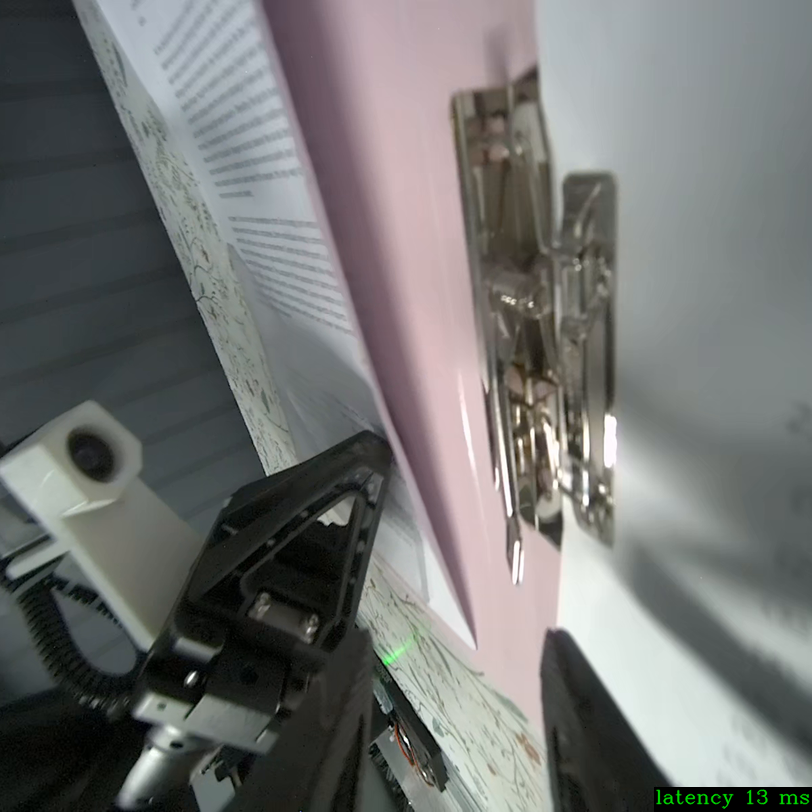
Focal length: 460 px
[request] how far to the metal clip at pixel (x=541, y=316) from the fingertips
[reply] 6.7 centimeters.
